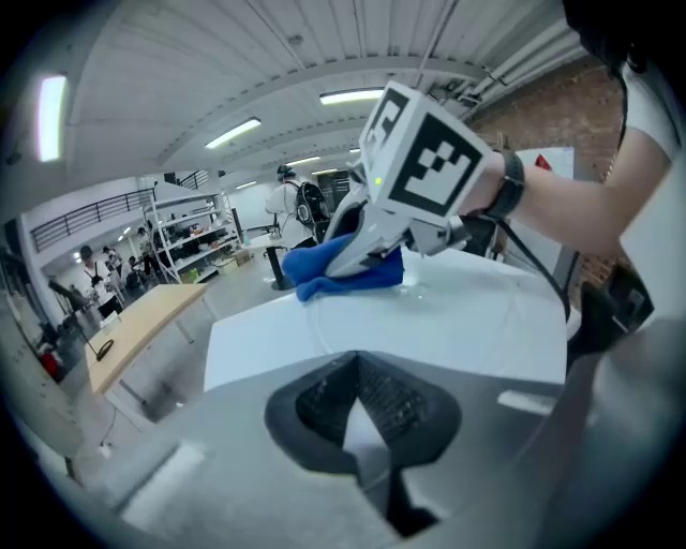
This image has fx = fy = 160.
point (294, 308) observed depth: 19.1cm
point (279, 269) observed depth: 213.8cm
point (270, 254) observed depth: 199.0cm
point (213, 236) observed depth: 340.6cm
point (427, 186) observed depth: 7.7cm
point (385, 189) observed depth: 7.9cm
